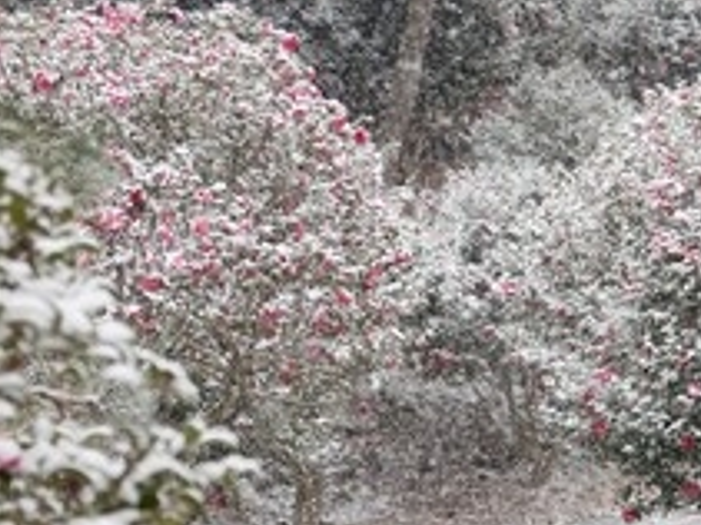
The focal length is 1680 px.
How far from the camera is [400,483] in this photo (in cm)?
1834

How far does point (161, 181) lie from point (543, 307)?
4342 mm

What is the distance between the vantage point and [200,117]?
12.9 m

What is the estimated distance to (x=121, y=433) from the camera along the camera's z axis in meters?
3.36

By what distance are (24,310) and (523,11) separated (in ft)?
68.9

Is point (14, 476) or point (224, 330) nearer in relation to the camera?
point (14, 476)

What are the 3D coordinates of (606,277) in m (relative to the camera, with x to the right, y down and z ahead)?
(1.64, 0.09, 10.73)

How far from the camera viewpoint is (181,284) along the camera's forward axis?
1182cm

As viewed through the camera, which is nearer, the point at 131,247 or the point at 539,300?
the point at 131,247

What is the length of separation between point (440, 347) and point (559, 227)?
16.0 ft

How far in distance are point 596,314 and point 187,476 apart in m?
7.69

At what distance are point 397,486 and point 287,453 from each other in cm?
408

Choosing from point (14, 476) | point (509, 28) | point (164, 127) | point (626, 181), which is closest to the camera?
point (14, 476)

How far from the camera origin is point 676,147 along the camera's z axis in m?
10.3

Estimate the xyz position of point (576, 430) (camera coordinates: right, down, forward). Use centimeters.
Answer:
(152, 113, 1123)

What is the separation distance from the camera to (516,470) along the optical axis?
18.2 m

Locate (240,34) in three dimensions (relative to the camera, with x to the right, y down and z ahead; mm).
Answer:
(-909, -1916, 14511)

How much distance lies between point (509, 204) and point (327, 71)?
18.8ft

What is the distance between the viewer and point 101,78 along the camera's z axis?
40.1 ft

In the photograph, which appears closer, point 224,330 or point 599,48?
point 224,330

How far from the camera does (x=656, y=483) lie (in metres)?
9.69

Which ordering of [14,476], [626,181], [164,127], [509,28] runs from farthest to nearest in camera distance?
[509,28] > [164,127] > [626,181] > [14,476]

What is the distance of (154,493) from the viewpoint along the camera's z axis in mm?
3066
